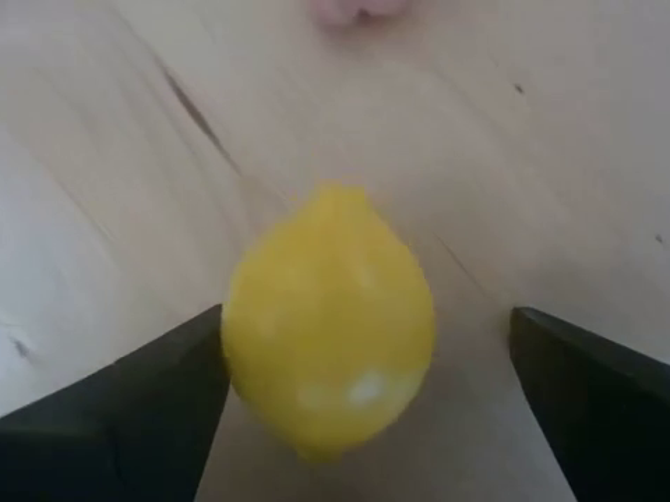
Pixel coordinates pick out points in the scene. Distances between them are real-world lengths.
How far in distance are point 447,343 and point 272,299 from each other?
0.04 m

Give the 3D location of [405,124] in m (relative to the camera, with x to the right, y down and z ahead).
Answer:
(0.016, -0.029, 0.103)

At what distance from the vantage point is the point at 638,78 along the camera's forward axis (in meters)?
0.09

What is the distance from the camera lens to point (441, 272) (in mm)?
103

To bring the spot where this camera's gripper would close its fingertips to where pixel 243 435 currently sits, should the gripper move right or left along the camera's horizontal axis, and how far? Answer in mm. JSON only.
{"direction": "left", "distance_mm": 36}

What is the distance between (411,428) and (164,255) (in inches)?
2.95

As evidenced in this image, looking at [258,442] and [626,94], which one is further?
[258,442]

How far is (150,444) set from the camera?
0.214 feet

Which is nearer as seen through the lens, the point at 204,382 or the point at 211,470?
the point at 204,382

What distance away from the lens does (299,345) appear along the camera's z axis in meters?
0.08

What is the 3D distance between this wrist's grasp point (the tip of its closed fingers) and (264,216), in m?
0.04

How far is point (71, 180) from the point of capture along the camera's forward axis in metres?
0.12

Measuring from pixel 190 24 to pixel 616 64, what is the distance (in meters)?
0.10

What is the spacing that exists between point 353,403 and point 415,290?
24 mm

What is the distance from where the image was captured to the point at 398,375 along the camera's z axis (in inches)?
3.26

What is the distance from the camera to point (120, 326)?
122mm

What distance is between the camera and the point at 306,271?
83 mm

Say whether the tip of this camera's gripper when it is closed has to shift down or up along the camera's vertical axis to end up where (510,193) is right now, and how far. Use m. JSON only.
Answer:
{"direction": "up", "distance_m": 0.031}

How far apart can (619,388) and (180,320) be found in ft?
0.32

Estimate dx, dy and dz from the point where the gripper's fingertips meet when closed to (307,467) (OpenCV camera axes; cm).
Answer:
(-2.0, 3.6, 0.4)

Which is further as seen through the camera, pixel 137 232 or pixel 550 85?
pixel 137 232

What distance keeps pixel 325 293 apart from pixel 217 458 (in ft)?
0.21

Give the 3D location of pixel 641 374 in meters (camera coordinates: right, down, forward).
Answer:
(0.048, 0.019, 0.069)

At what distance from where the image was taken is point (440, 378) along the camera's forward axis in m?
0.10

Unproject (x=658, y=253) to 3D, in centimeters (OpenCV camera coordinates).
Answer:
(6.8, 0.0, 9.3)
